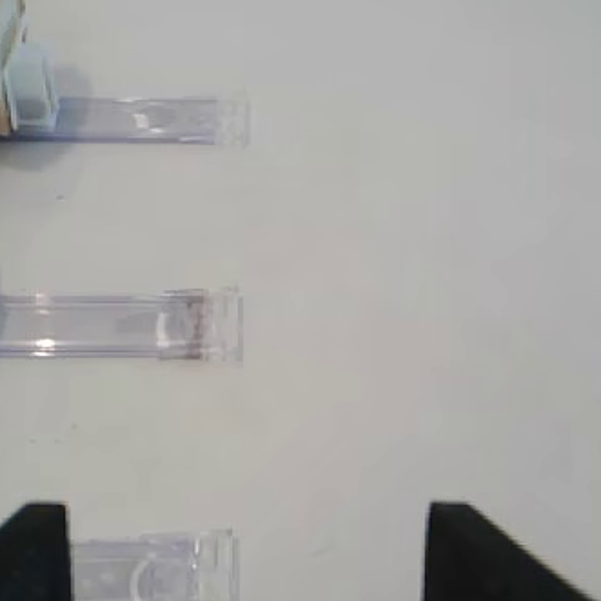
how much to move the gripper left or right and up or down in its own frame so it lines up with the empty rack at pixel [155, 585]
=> Go 31 millimeters left and 111 millimeters down.
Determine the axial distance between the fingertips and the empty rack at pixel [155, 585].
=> Looks like 154 millimeters.
